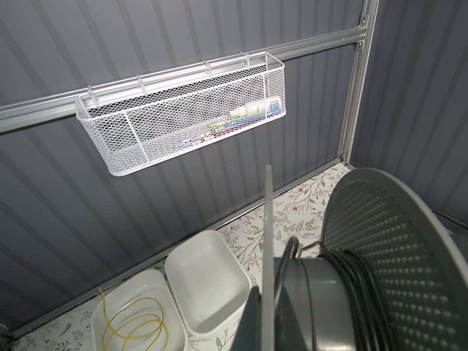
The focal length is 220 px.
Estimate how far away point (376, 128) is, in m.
0.798
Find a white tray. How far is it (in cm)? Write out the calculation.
Pixel: (205, 273)
Endpoints: (180, 245), (228, 319)
Size in pixels = √((228 - 180)² + (319 - 245)²) = 88 px
True size ≈ 22.7 cm
Depth = focal length × true size / size in pixels = 220 × 22.7 / 88 = 56.8 cm
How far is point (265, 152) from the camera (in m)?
0.739
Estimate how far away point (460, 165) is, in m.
0.608
